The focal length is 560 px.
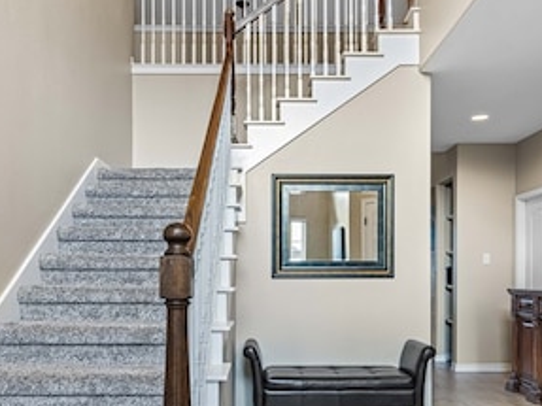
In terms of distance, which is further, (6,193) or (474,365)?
(474,365)

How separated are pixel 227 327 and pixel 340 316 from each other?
207 cm

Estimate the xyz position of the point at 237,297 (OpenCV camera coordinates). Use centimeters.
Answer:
(-28, 79, 456)

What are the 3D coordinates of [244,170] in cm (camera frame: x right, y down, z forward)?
(-21, -24, 460)

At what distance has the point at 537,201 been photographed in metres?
6.42

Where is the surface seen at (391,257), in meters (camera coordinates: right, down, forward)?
(0.98, 0.46, 4.52)

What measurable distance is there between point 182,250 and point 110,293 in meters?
1.42

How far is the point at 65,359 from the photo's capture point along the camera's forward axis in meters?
2.58

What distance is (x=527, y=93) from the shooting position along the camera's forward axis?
5078mm

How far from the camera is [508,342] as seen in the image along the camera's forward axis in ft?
21.3

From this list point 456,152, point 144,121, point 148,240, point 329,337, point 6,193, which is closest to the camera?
point 6,193

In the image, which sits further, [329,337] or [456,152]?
[456,152]

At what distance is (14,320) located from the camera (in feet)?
9.12

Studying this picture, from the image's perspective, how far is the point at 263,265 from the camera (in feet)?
15.0

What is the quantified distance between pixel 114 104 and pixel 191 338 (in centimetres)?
314

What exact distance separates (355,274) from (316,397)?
1081 mm

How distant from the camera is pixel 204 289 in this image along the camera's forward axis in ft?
7.91

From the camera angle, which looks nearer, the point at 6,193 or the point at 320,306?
the point at 6,193

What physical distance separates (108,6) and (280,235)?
2253 mm

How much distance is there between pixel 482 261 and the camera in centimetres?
664

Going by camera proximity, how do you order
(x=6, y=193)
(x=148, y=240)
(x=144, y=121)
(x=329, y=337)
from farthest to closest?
(x=144, y=121)
(x=329, y=337)
(x=148, y=240)
(x=6, y=193)

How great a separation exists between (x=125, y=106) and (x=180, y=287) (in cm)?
393

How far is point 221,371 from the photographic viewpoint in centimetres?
246
